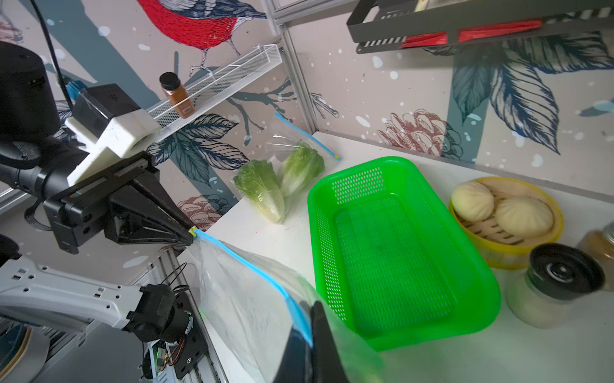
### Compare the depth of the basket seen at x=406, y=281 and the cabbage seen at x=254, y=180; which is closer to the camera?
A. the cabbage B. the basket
B

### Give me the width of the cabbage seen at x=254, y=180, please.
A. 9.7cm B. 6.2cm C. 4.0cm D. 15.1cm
A

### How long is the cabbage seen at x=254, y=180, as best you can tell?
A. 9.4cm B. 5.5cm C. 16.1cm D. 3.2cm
C

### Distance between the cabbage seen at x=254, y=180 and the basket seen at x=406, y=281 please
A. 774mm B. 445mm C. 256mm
B

